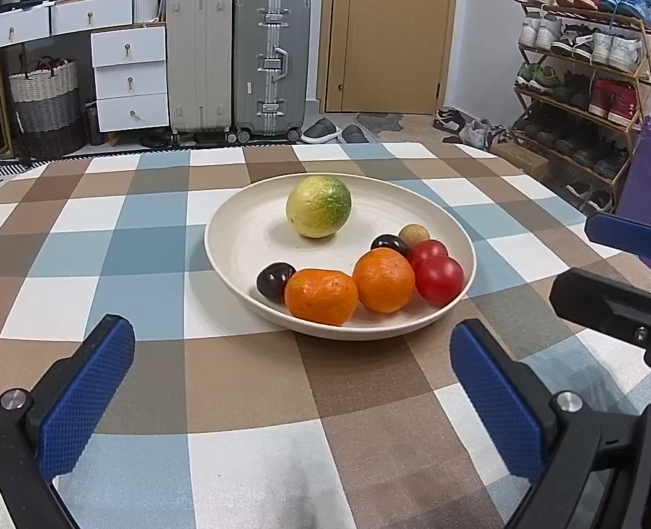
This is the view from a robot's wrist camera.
1. Please report the distance between the lens and the spot at x=82, y=374.
A: 3.9 centimeters B: 23.1 centimeters C: 12.7 centimeters D: 7.0 centimeters
D
2. Tell me how far it is between the spot at x=51, y=52 and the spot at x=502, y=299.
A: 228.8 centimeters B: 396.7 centimeters C: 687.8 centimeters
A
3. What's the depth of the spot at x=288, y=241 in this frame?
A: 17.1 centimeters B: 29.9 centimeters
B
4. How far is the spot at x=502, y=299 from me, looking through this camera?
A: 88.0 centimeters B: 48.6 centimeters C: 159.4 centimeters D: 26.8 centimeters
D
5. the depth at the spot at x=24, y=301?
A: 12.2 centimeters B: 20.7 centimeters
B
6. Which is farther away in this picture, the spot at x=142, y=129 or the spot at x=395, y=18?
A: the spot at x=395, y=18 B: the spot at x=142, y=129
A
